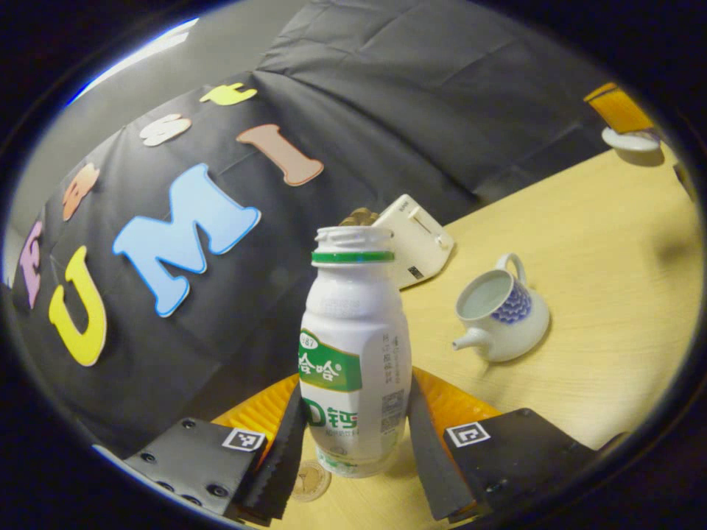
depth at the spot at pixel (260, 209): 0.523 meters.
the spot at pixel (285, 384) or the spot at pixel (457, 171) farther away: The spot at pixel (457, 171).
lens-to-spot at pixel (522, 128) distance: 0.401 meters.
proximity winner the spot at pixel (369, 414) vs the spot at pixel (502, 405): The spot at pixel (369, 414).
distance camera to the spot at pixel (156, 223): 0.430 meters.
